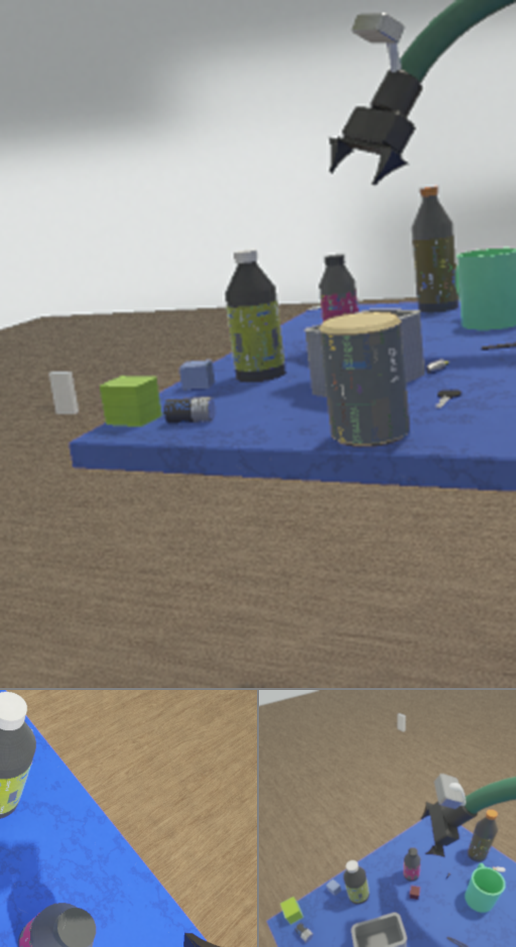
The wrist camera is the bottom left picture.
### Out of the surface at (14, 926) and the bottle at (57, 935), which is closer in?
bottle at (57, 935)

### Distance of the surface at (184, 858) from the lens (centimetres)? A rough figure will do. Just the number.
139

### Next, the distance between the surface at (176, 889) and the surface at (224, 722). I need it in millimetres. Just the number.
841

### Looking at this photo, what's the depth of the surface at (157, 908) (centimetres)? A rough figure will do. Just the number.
45

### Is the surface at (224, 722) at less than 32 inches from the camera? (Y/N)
N

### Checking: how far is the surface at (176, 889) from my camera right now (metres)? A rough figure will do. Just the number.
1.32

